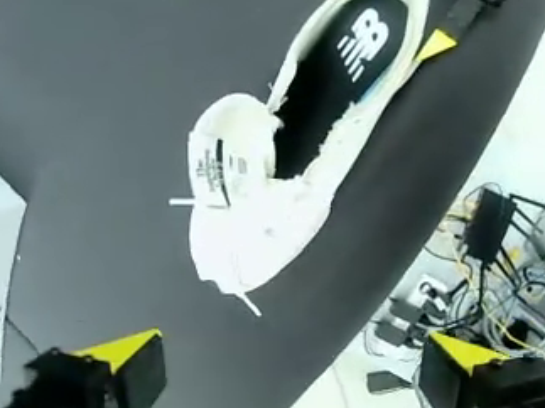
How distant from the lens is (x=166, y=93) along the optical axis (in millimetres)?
328

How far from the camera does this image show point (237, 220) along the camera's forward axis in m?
0.257

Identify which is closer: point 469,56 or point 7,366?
point 469,56

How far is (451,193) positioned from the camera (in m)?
0.299

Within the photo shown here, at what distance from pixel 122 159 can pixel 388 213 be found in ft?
0.877

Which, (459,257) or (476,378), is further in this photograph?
(459,257)

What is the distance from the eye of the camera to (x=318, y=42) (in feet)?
0.871

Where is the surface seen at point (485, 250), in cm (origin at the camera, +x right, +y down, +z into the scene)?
(61.5, 13.1, 89.4)

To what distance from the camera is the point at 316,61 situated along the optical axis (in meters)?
0.270

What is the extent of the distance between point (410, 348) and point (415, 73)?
0.895m

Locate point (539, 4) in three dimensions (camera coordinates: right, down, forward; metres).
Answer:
(0.285, -0.222, 0.258)

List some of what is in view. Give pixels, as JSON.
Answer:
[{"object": "shoe", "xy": [277, 162]}]

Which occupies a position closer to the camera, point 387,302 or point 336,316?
point 336,316

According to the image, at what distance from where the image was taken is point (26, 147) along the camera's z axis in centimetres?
36.1

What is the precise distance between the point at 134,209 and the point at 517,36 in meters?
0.434

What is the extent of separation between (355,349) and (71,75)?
1040mm

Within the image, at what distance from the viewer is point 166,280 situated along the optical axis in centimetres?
35.1

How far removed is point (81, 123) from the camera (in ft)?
1.133
